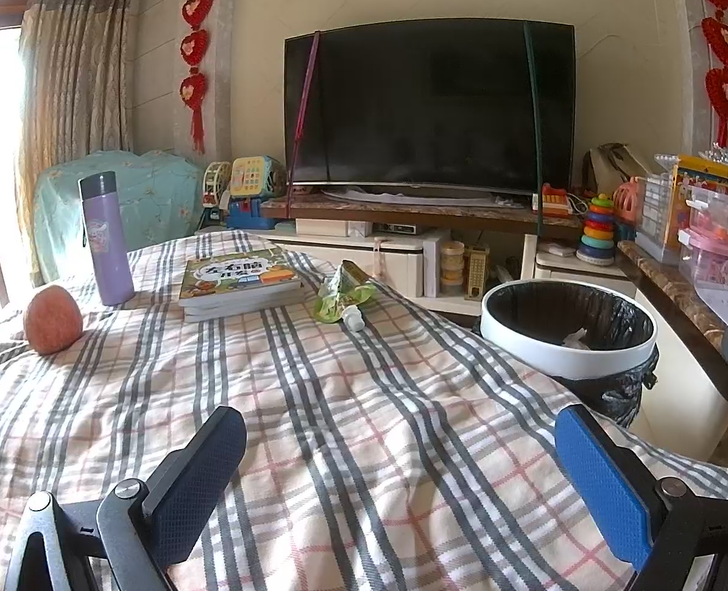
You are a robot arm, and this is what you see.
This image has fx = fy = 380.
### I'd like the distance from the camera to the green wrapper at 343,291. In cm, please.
About 43.2 cm.

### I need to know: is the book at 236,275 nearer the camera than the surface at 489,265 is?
Yes.

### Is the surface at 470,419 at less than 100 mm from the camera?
No.

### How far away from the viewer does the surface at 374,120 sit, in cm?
About 142.8 cm.

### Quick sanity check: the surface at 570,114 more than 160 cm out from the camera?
No.

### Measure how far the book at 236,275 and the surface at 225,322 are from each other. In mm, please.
About 96 mm.

